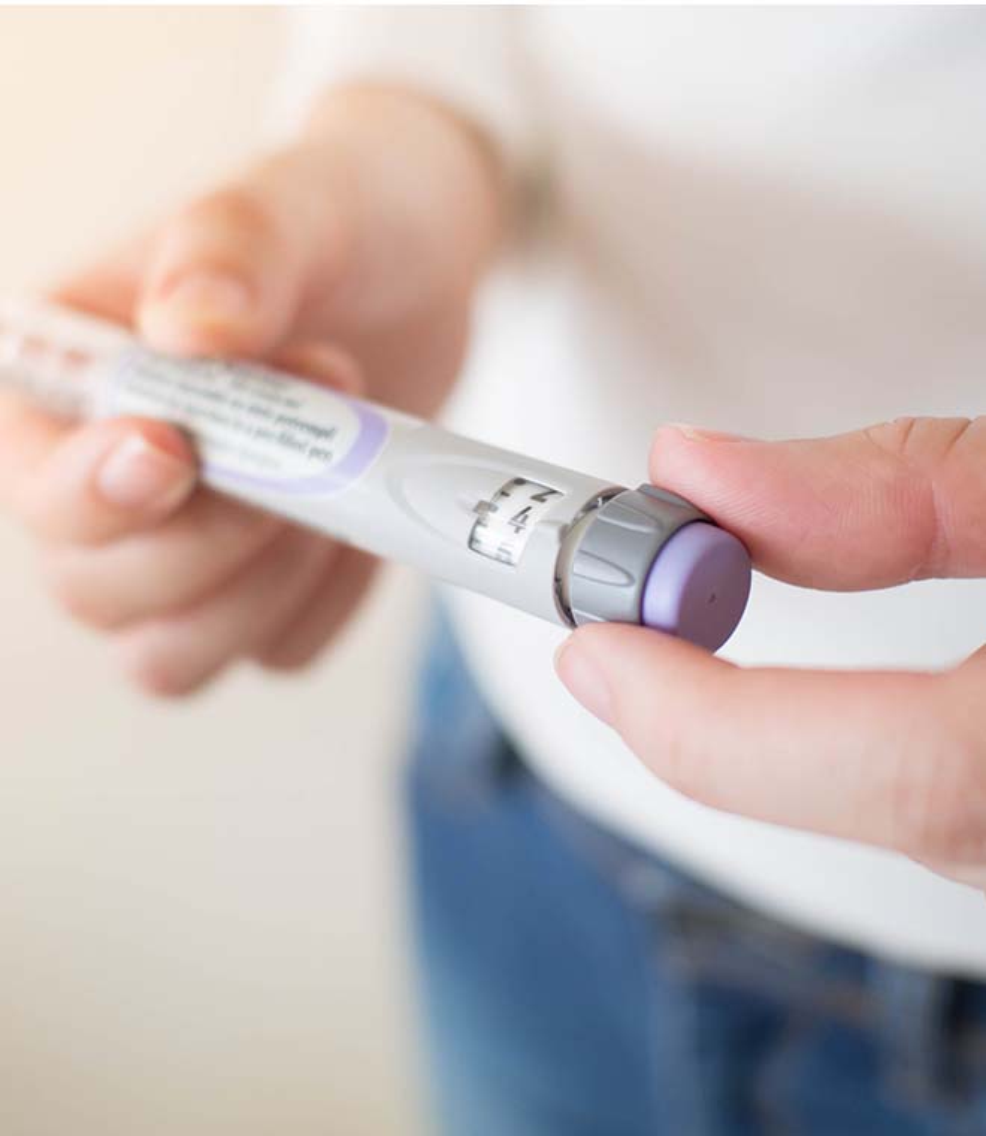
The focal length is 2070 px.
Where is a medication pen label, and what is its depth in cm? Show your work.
Pixel: (253, 420)
Edges: (109, 378), (375, 456)
Size in the image = √((375 − 109)² + (456 − 378)²) = 277 px
True size ≈ 3.7 cm
Depth = focal length × true size / size in the image = 2070 × 3.7 / 277 = 27.6 cm
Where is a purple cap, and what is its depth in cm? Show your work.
Pixel: (698, 585)
Edges: (680, 637), (717, 528)
Size in the image = √((717 − 680)² + (637 − 528)²) = 115 px
True size ≈ 1.3 cm
Depth = focal length × true size / size in the image = 2070 × 1.3 / 115 = 23.4 cm
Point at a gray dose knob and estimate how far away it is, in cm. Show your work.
Pixel: (658, 568)
Edges: (577, 543), (747, 595)
Size in the image = √((747 − 577)² + (595 − 543)²) = 178 px
True size ≈ 1.9 cm
Depth = focal length × true size / size in the image = 2070 × 1.9 / 178 = 22.1 cm
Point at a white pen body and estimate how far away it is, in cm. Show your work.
Pixel: (365, 473)
Edges: (100, 369), (557, 549)
Size in the image = √((557 − 100)² + (549 − 369)²) = 491 px
True size ≈ 6.2 cm
Depth = focal length × true size / size in the image = 2070 × 6.2 / 491 = 26.1 cm
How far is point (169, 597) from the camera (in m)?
0.316
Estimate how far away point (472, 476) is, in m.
0.248
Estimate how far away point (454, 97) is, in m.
0.366
